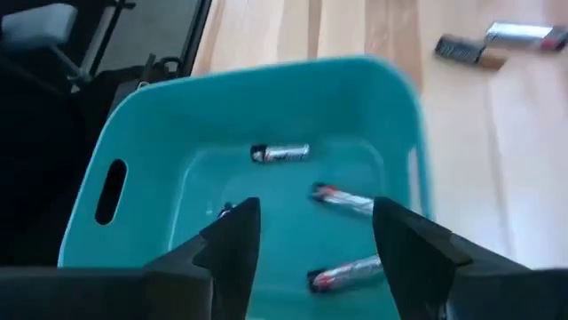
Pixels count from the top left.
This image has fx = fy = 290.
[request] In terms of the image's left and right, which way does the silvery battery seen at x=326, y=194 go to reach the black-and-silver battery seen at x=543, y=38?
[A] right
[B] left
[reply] [A]
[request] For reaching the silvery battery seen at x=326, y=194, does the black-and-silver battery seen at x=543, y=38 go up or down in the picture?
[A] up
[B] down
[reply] [B]
